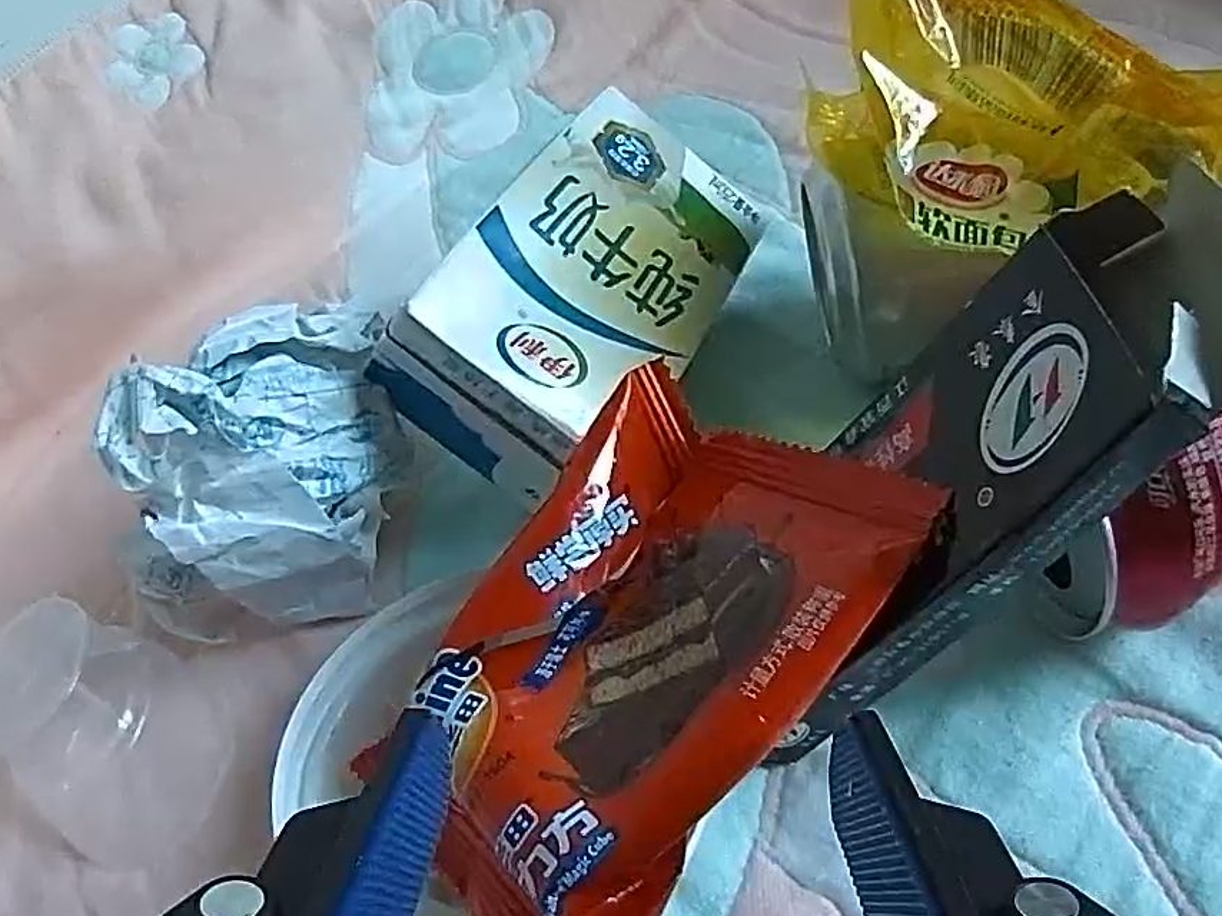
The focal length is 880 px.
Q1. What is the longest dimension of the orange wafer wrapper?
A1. About 101 mm

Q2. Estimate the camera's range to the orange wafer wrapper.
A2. About 151 mm

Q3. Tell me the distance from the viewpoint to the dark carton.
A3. About 111 mm

